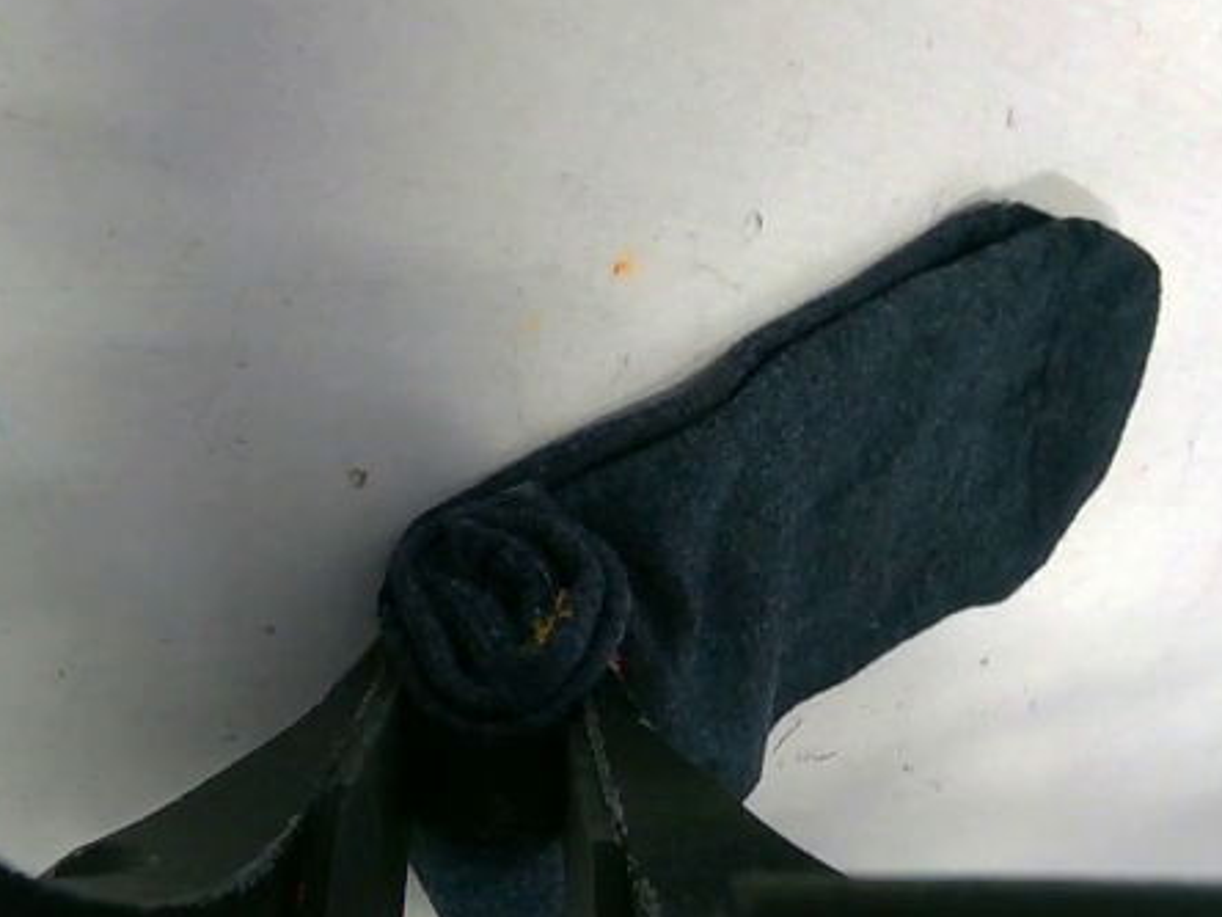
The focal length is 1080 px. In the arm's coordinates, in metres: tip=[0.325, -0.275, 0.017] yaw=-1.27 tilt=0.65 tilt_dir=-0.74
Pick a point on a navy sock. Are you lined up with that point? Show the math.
Navy sock: at (868, 488)
Spot straight below the gripper: (492, 663)
Error right in the image: about 0.071 m
Error up in the image: about 0.006 m
Image right, in the arm's axes = (cos(yaw), sin(yaw)) = (cos(-1.27), sin(-1.27)) = (0.296, -0.955)
Image up, in the arm's axes = (-sin(yaw), cos(yaw)) = (0.955, 0.296)
Move = error right * image right + error up * image up = 0.071 * (0.296, -0.955) + 0.006 * (0.955, 0.296) = (0.027, -0.066) m
New position = tip + move = (0.325, -0.275) + (0.027, -0.066) = (0.352, -0.341) m
Length of the move = sqrt(0.027^2 + (-0.066)^2) = 0.071 m
Lined up (within 0.02 m)? 0.071 >= 0.02, so no
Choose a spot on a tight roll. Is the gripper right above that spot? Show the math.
Tight roll: at (502, 607)
Spot straight below the gripper: (492, 663)
Error right in the image: about -0.002 m
Error up in the image: about 0.014 m
Image right, in the arm's axes = (cos(yaw), sin(yaw)) = (cos(-1.27), sin(-1.27)) = (0.296, -0.955)
Image up, in the arm's axes = (-sin(yaw), cos(yaw)) = (0.955, 0.296)
Move = error right * image right + error up * image up = -0.002 * (0.296, -0.955) + 0.014 * (0.955, 0.296) = (0.013, 0.006) m
New position = tip + move = (0.325, -0.275) + (0.013, 0.006) = (0.338, -0.269) m
Length of the move = sqrt(0.013^2 + 0.006^2) = 0.014 m
Lined up (within 0.02 m)? 0.014 < 0.02, so yes
